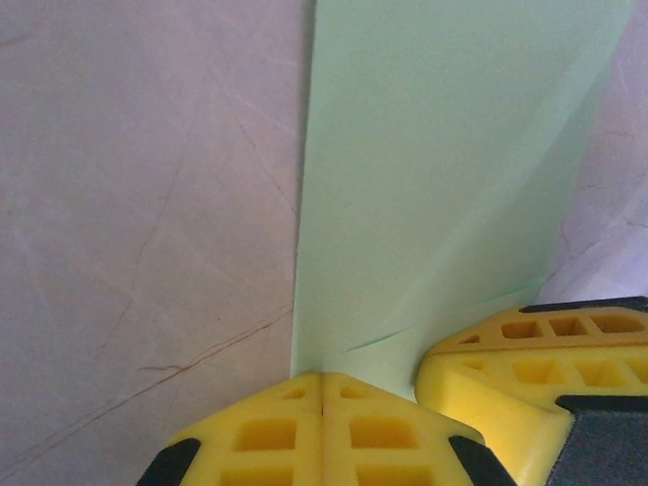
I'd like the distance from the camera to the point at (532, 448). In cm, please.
Estimated at 8.4 cm.

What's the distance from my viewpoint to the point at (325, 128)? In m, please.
Approximately 0.071 m.

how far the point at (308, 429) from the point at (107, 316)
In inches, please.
They're about 1.5 in apart.

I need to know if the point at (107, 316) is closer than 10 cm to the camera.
yes

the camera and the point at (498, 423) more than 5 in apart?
no

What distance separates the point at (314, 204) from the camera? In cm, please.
The depth is 7.5 cm.

